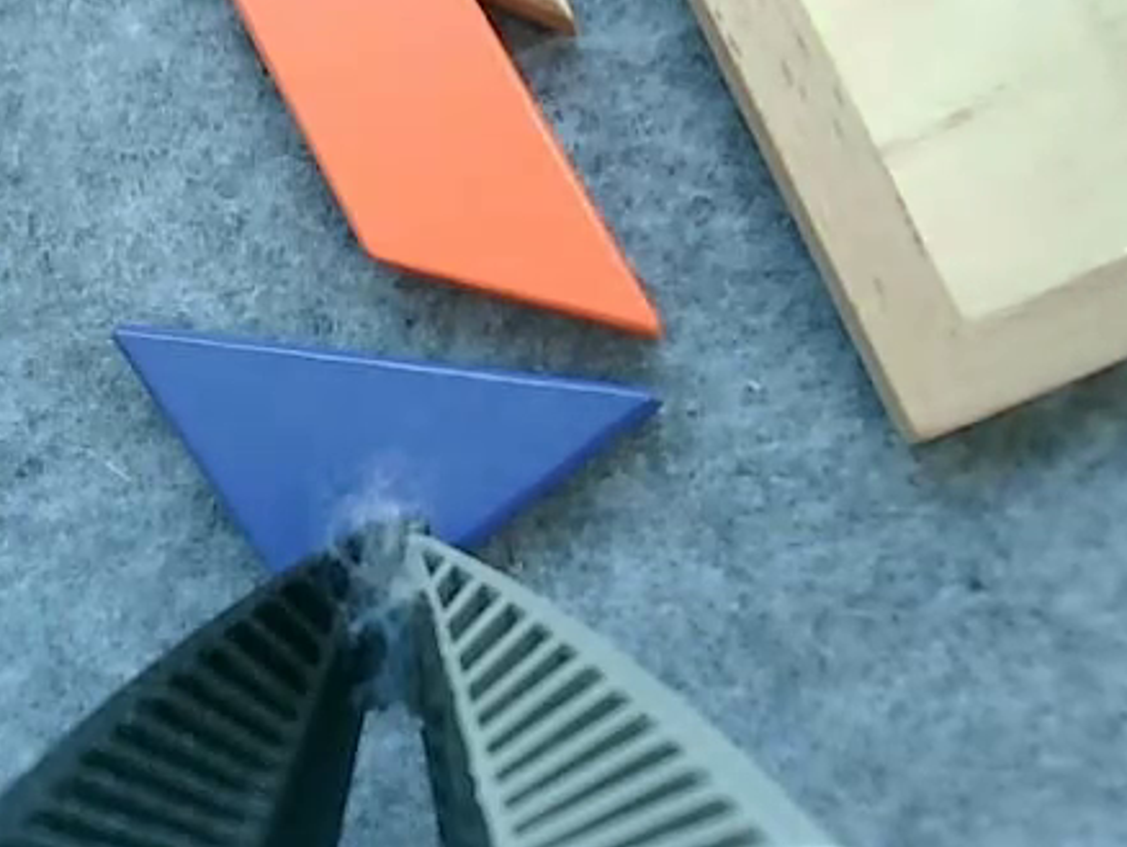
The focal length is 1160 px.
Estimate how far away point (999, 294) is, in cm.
12.5
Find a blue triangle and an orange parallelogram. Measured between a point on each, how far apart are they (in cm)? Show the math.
Blue triangle: pixel (317, 444), depth ≈ 13.4 cm
Orange parallelogram: pixel (454, 181), depth ≈ 13.4 cm
Difference across the image ≈ 3.4 cm
Depth difference = 13.4 - 13.4 = 0.0 cm
Total distance = √(difference across the image² + depth difference²) = √(3.4² + 0.0²) = 3.4 cm
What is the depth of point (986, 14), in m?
0.129
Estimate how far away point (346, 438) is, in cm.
13.3
